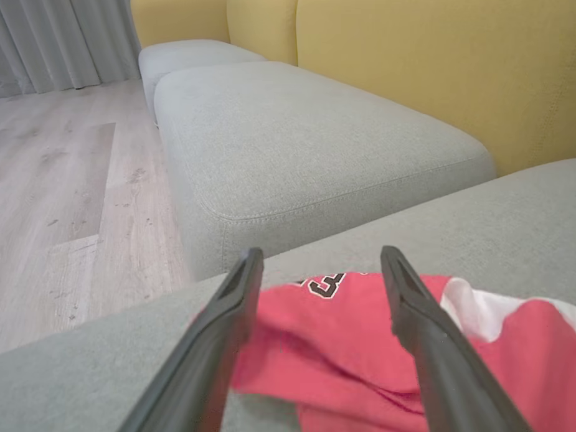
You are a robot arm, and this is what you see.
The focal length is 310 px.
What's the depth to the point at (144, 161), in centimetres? 143.8
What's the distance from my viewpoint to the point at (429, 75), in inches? 27.8
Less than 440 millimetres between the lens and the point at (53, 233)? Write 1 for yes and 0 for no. 0
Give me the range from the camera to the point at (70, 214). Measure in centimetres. 111.5
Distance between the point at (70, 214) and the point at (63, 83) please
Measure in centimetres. 245.3
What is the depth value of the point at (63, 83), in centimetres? 289.0
